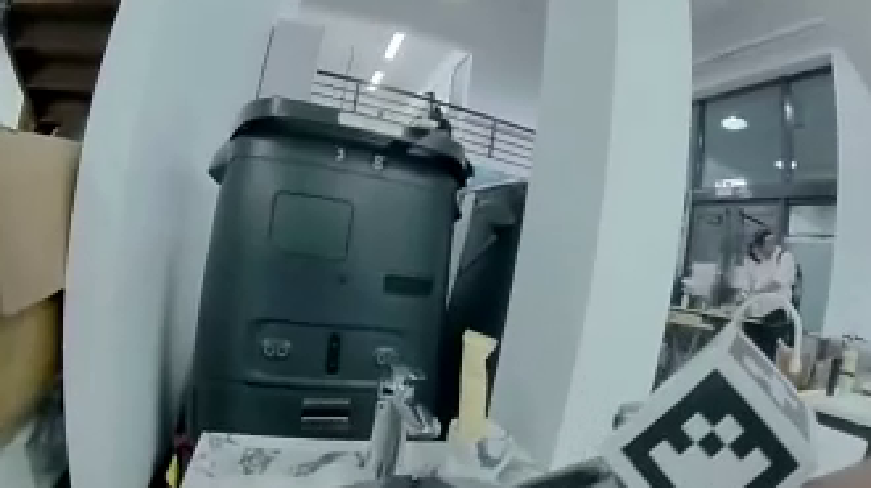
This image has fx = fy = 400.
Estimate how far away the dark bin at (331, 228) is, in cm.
86.3
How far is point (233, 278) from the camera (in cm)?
75.9
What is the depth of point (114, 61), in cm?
55.3
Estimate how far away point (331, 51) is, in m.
5.844
